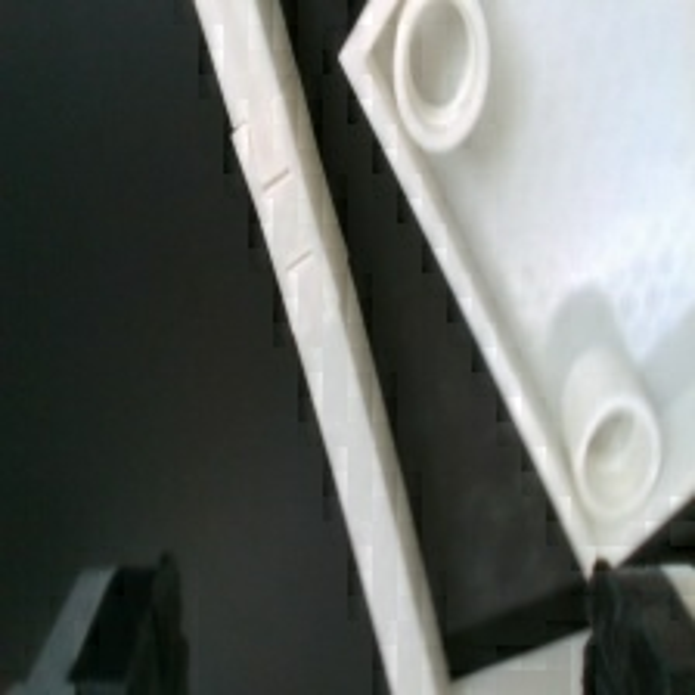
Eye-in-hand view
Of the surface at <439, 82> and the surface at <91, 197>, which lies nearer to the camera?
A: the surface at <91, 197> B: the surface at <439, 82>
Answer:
B
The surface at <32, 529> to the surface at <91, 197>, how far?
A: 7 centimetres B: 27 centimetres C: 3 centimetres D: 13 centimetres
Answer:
D
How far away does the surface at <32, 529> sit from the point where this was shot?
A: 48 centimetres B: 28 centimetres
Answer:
B
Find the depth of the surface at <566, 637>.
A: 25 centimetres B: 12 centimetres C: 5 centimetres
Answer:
A
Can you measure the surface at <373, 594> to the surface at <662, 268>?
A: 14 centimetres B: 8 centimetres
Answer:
A
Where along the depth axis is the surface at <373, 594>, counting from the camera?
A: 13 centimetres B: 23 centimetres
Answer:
B
